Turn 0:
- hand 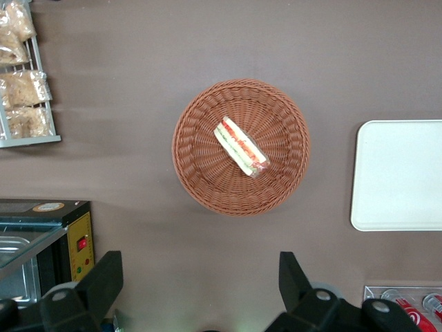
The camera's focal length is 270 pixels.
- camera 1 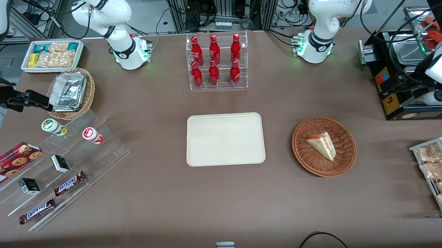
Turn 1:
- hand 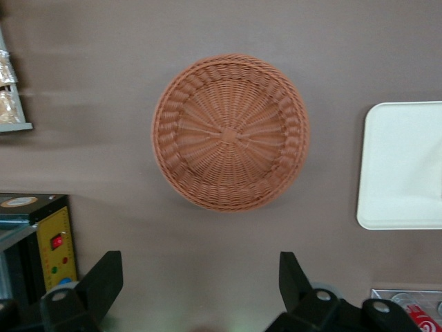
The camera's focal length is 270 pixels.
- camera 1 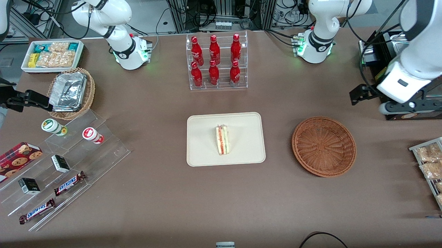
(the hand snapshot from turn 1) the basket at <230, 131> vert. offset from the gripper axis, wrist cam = up 2.5 inches
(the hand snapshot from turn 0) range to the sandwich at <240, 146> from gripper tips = 15.0 inches
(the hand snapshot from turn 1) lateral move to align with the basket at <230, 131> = right 1.1 inches
